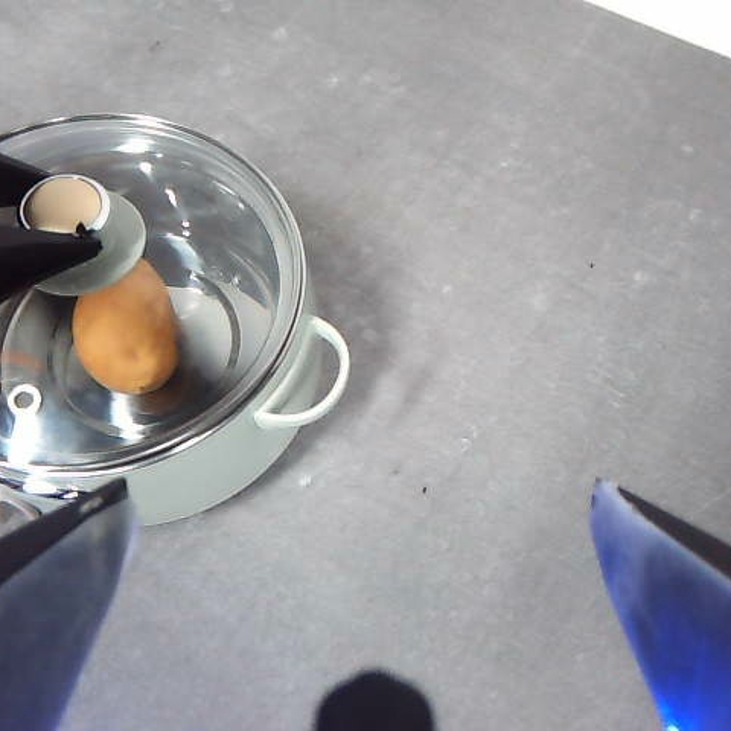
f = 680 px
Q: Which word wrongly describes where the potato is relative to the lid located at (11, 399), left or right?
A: left
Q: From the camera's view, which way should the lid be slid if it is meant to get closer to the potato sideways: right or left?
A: right
